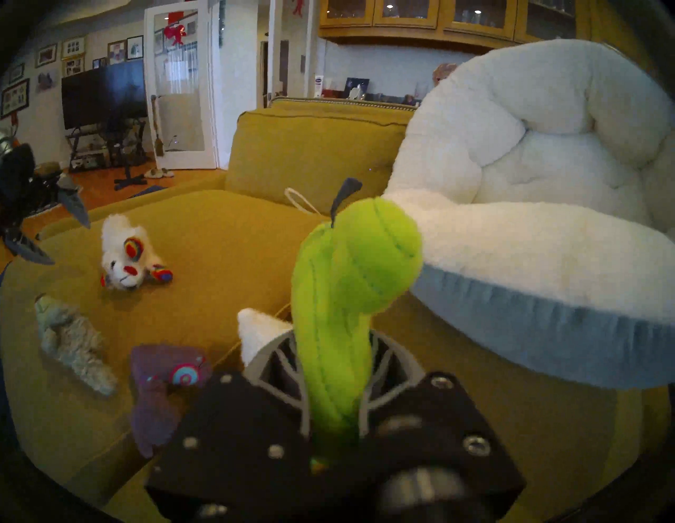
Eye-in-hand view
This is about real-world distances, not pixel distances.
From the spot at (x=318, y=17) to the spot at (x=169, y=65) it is 2.22 m.
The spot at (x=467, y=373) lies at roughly 0.27 m from the camera.
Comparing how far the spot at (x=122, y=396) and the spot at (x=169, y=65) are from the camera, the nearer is the spot at (x=122, y=396).
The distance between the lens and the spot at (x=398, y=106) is 0.79 m.
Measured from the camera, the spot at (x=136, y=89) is 2.89 m away.
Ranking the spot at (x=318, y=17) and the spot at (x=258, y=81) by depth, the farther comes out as the spot at (x=258, y=81).
